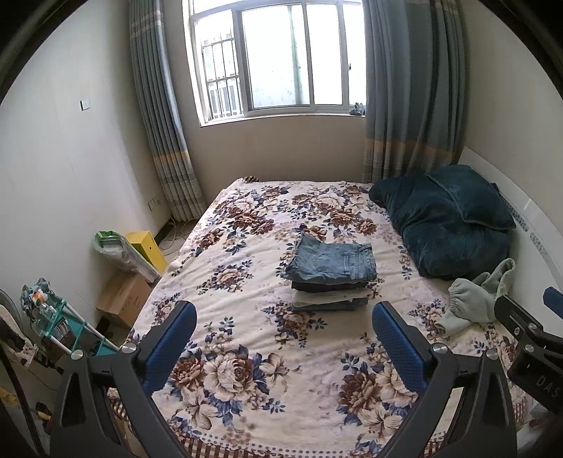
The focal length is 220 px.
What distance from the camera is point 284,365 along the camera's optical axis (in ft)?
2.20

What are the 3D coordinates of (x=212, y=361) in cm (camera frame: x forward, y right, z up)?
(68.5, -25.9, -46.2)

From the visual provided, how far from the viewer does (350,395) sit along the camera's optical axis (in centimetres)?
55.9

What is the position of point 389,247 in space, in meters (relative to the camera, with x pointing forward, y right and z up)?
(1.072, 0.587, -0.046)

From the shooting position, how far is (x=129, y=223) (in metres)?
1.68

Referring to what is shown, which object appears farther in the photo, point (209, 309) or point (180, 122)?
point (180, 122)

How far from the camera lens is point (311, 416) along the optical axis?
0.52 metres

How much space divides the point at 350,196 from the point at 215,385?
1397 millimetres

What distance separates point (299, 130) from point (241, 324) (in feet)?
5.12

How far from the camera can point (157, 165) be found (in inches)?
73.88

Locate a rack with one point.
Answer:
[59, 327]

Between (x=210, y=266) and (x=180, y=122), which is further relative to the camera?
(x=180, y=122)

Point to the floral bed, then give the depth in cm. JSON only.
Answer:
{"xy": [246, 282], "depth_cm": 98.1}

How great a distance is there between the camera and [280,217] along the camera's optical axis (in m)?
1.35

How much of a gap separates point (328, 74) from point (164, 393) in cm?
232.2

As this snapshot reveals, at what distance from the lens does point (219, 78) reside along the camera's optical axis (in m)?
1.62

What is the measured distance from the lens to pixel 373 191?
1.41 meters

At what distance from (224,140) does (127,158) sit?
3.208 ft

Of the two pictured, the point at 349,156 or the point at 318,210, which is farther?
the point at 349,156
